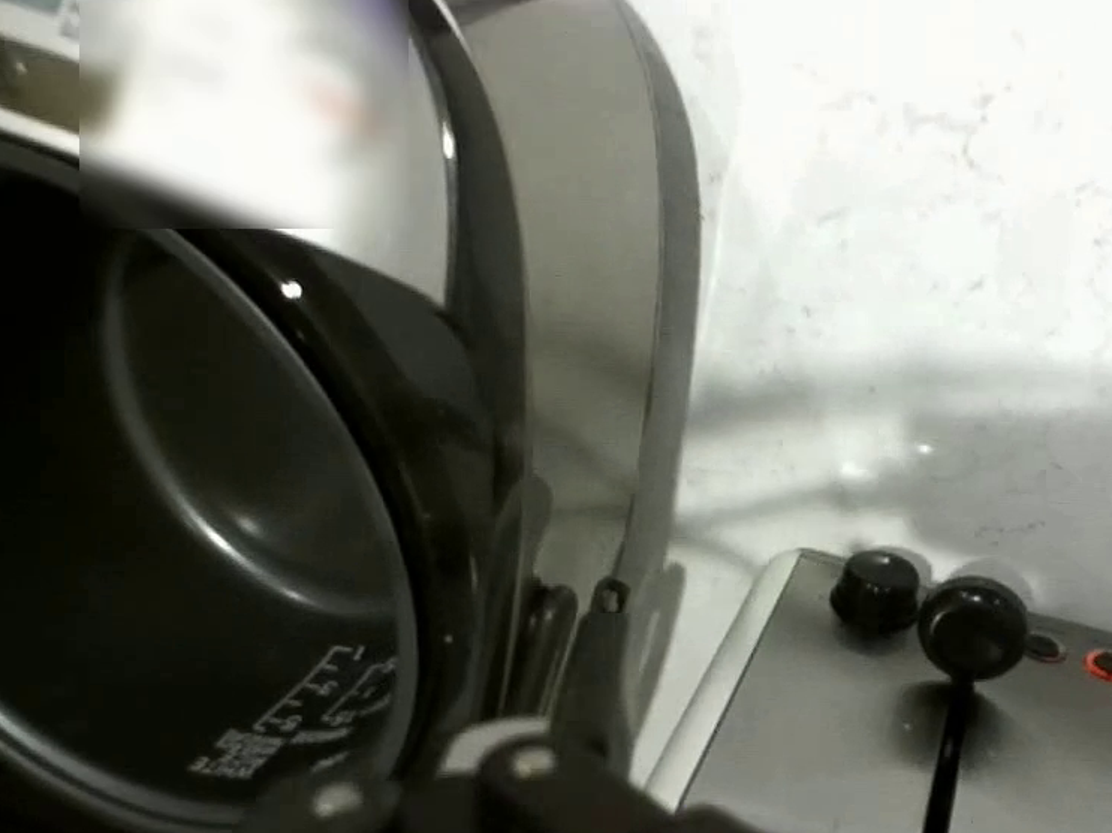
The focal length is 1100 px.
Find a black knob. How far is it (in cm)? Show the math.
Pixel: (873, 594)
Edge pixels: (859, 633), (898, 554)
Apparent size = √((898 − 859)² + (633 − 554)²) = 88 px
True size ≈ 3.0 cm
Distance = focal length × true size / apparent size = 1100 × 3.0 / 88 = 37.5 cm
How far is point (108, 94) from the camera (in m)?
0.210
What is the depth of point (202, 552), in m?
0.421
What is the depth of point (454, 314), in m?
0.234
